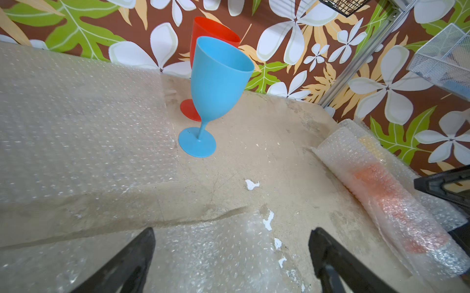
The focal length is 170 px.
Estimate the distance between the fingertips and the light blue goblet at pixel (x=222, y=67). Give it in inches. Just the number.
6.4
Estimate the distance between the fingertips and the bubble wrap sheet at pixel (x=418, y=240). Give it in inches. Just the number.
17.0
